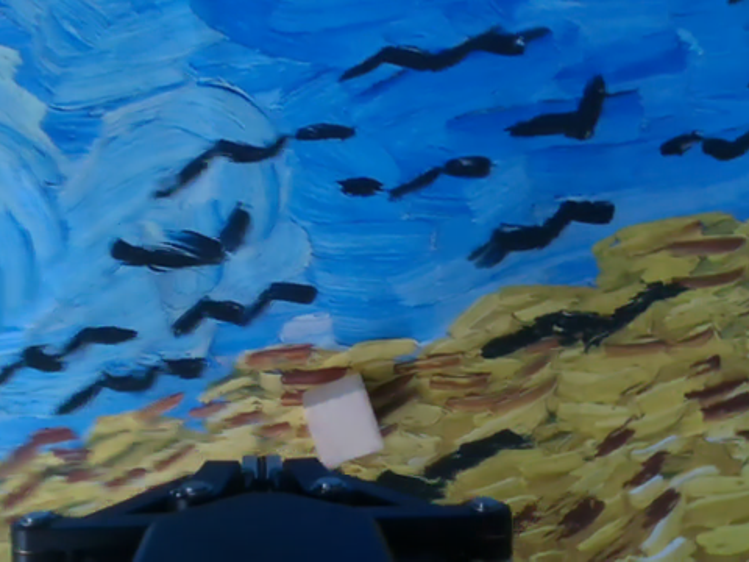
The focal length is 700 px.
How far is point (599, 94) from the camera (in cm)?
33.0
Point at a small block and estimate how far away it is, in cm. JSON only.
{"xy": [340, 420], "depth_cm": 32.0}
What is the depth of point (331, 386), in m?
0.34
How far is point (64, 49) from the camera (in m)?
0.34
